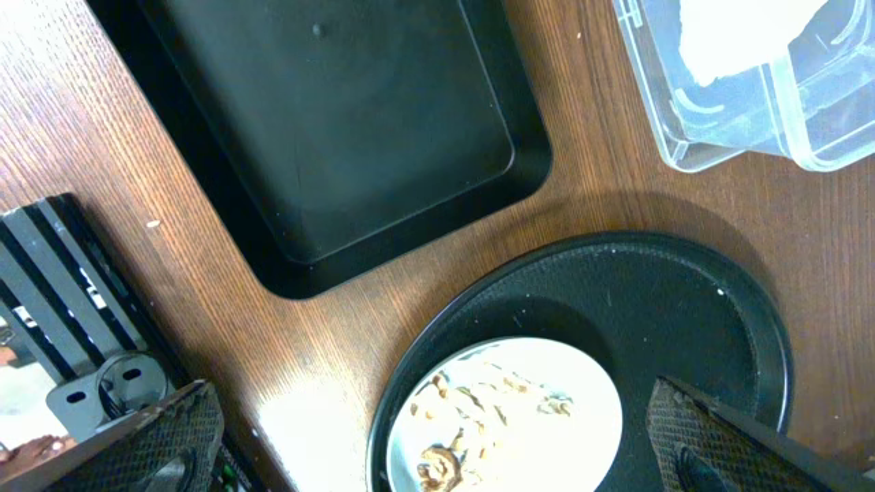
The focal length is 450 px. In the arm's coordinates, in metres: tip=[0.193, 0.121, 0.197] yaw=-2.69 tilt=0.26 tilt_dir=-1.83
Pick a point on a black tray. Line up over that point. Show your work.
Black tray: pixel (345, 107)
Spot straight below the gripper: (382, 217)
Gap right in the image ≈ -0.021 m
Gap up in the image ≈ 0.070 m
Image right, in the arm's axes = (cos(yaw), sin(yaw)) = (cos(-2.69), sin(-2.69)) = (-0.900, -0.436)
Image up, in the arm's axes = (-sin(yaw), cos(yaw)) = (0.436, -0.900)
Move = gap right × image right + gap up × image up = -0.021 × (-0.900, -0.436) + 0.070 × (0.436, -0.900) = (0.049, -0.054) m
New position = tip + move = (0.193, 0.121) + (0.049, -0.054) = (0.242, 0.067) m
Length of the move = √(0.049² + (-0.054)²) = 0.073 m
Lined up to begin with (within 0.02 m)? 0.073 ≥ 0.02, so no
